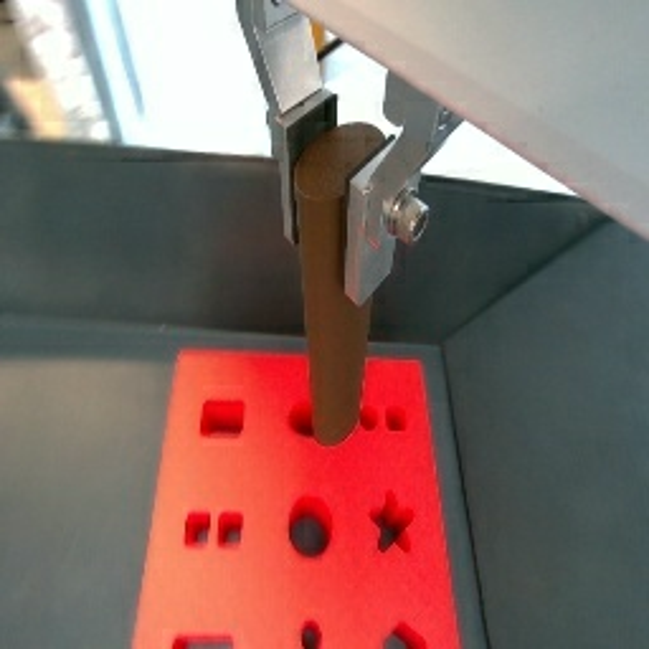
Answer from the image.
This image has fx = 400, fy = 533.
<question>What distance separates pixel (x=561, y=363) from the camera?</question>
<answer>354 millimeters</answer>
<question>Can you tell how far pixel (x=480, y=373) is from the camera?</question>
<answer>408 millimeters</answer>
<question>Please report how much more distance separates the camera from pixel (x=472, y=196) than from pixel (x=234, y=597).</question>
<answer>73 millimeters</answer>
